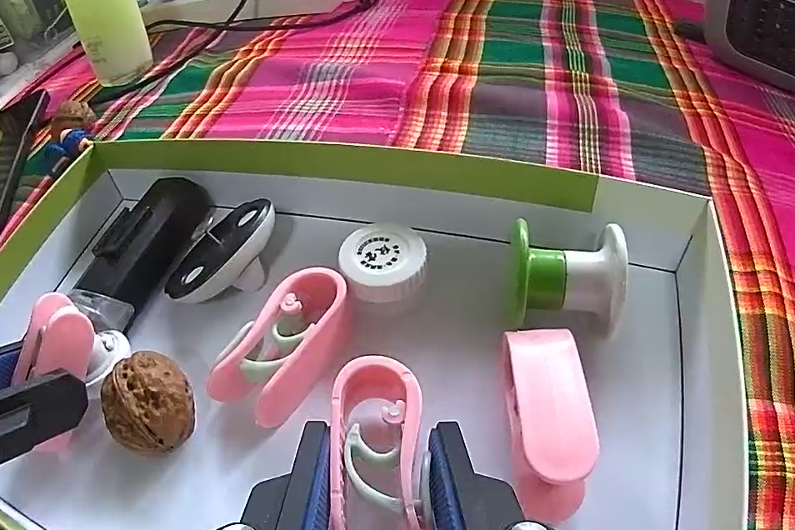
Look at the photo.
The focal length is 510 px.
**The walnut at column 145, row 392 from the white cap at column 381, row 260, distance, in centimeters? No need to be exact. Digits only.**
8

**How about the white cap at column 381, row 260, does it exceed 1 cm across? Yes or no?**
yes

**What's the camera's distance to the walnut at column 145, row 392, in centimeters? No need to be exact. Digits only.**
13

